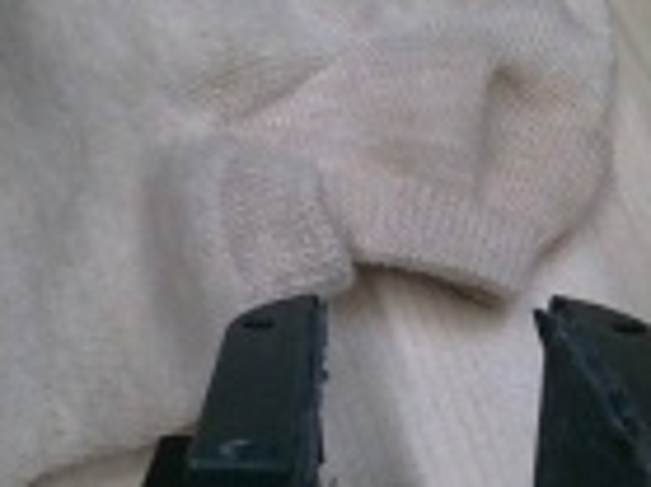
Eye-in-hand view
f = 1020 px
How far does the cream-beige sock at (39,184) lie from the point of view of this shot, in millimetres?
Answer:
143 millimetres
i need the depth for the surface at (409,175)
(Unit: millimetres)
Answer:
149 millimetres
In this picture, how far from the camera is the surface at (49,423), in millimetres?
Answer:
127 millimetres
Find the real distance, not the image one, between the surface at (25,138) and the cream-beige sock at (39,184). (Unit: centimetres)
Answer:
0.8 centimetres
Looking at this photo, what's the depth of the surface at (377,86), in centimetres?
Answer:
15.6 centimetres
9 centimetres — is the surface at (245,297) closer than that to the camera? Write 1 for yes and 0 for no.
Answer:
0
